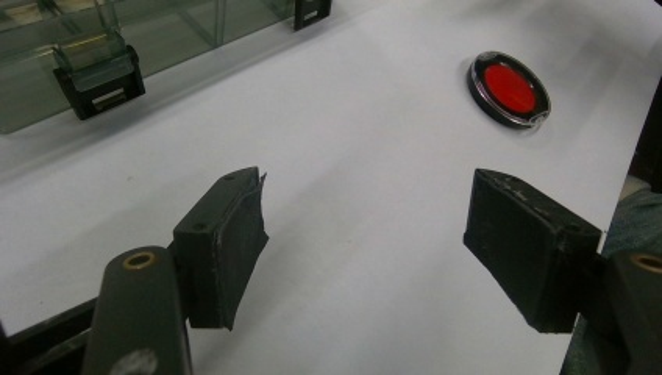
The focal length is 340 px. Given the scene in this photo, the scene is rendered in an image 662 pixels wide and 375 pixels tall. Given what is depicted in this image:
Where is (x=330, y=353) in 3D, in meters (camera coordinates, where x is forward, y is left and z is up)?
(0.127, 0.000, -0.062)

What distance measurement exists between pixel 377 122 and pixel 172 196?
109 millimetres

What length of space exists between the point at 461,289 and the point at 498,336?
0.026m

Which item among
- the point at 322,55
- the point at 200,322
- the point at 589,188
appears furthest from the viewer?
the point at 589,188

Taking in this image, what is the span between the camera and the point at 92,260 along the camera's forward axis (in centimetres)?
11.5

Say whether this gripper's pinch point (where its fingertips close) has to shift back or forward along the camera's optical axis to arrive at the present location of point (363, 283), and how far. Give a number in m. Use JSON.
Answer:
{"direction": "forward", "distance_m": 0.031}

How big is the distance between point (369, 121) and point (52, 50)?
0.442 ft

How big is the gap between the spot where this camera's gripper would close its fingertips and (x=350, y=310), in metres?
0.053

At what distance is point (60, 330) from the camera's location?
0.058 meters

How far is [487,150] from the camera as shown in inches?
8.07

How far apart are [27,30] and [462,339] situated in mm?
191

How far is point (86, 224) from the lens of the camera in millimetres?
120

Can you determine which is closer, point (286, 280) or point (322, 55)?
point (286, 280)

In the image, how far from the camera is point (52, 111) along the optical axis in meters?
0.129

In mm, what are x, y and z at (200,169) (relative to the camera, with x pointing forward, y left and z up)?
(142, 55, 8)

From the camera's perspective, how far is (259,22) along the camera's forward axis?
180 millimetres

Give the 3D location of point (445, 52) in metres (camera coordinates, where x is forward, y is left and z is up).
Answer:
(0.237, -0.080, 0.095)

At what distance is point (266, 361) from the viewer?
0.119m

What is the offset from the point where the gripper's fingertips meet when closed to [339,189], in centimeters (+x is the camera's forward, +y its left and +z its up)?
(4.8, 0.6, 0.1)

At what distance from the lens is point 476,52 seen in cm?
25.0

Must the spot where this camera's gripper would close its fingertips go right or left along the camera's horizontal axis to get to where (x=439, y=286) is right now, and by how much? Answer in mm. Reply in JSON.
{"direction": "right", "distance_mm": 39}

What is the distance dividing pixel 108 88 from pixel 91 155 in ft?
0.088

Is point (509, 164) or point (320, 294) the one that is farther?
point (509, 164)

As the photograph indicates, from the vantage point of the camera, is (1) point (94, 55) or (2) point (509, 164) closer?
(1) point (94, 55)

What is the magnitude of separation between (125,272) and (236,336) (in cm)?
6.6

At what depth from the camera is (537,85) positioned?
9.36 inches

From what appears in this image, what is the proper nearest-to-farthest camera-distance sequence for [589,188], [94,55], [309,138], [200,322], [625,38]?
[200,322]
[94,55]
[309,138]
[589,188]
[625,38]
